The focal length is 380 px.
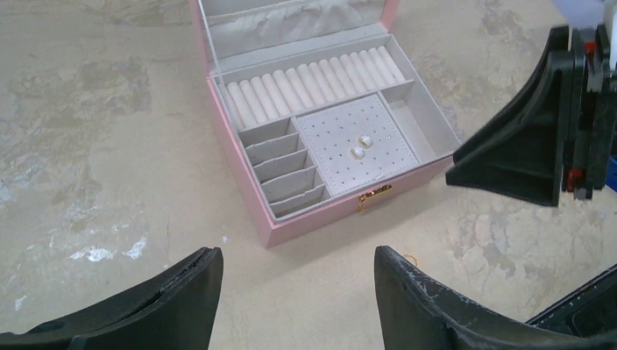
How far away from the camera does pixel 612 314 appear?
439 mm

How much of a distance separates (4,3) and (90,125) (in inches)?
8.00

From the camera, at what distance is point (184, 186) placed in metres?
0.42

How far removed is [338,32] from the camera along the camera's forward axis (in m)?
0.44

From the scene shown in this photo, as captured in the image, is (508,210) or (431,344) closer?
(431,344)

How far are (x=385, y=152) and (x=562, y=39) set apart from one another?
0.618 feet

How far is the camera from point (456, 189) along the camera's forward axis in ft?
1.58

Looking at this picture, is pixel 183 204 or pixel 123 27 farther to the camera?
pixel 123 27

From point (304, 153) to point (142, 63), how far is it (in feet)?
0.82

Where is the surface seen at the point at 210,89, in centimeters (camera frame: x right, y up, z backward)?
(-9.8, 8.4, -38.2)

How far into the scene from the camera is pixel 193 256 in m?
0.13

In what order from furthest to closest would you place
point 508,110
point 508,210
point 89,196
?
point 508,210 > point 89,196 > point 508,110

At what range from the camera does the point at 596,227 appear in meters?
0.50

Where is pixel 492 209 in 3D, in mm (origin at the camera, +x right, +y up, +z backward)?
(238, -45, -480)

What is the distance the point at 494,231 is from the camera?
46.8cm

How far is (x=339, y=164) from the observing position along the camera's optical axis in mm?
379

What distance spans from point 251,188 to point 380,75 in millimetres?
210

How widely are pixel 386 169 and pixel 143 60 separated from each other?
1.072 feet

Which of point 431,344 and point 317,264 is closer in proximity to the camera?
point 431,344

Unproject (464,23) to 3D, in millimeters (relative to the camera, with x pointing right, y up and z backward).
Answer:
(255, 247, -617)

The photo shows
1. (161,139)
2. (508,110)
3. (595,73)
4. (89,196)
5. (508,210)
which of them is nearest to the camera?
(595,73)

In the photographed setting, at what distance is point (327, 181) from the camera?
36.7 centimetres

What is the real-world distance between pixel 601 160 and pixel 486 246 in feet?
0.85
